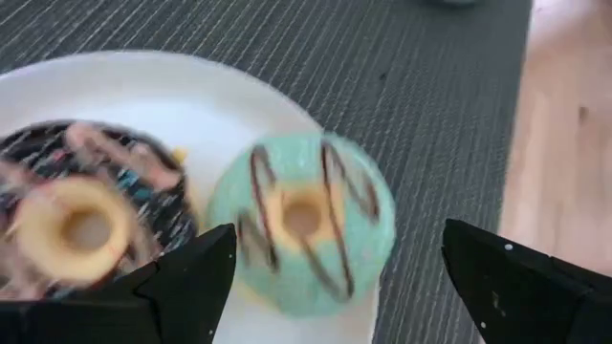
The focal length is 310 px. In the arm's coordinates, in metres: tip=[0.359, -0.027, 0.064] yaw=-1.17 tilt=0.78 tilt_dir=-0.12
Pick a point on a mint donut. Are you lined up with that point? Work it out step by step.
Mint donut: at (301, 225)
Spot straight below the gripper: (302, 237)
Offset right in the image ≈ 0.000 m
Offset up in the image ≈ 0.005 m
Image right, in the arm's axes = (cos(yaw), sin(yaw)) = (cos(-1.17), sin(-1.17)) = (0.390, -0.921)
Image up, in the arm's axes = (-sin(yaw), cos(yaw)) = (0.921, 0.390)
Move = offset right · image right + offset up · image up = 0.000 · (0.390, -0.921) + 0.005 · (0.921, 0.390) = (0.005, 0.002) m
Goal = tip + move = (0.359, -0.027) + (0.005, 0.002) = (0.364, -0.025) m
Distance to move = √(0.005² + 0.002²) = 0.005 m
Lined up (within 0.02 m)? 0.005 < 0.02, so yes
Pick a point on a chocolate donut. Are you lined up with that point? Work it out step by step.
Chocolate donut: at (86, 220)
Spot straight below the gripper: (302, 237)
Offset right in the image ≈ -0.081 m
Offset up in the image ≈ 0.003 m
Image right, in the arm's axes = (cos(yaw), sin(yaw)) = (cos(-1.17), sin(-1.17)) = (0.390, -0.921)
Image up, in the arm's axes = (-sin(yaw), cos(yaw)) = (0.921, 0.390)
Move = offset right · image right + offset up · image up = -0.081 · (0.390, -0.921) + 0.003 · (0.921, 0.390) = (-0.029, 0.076) m
Goal = tip + move = (0.359, -0.027) + (-0.029, 0.076) = (0.330, 0.049) m
Distance to move = √((-0.029)² + 0.076²) = 0.081 m
Lined up (within 0.02 m)? 0.081 ≥ 0.02, so no
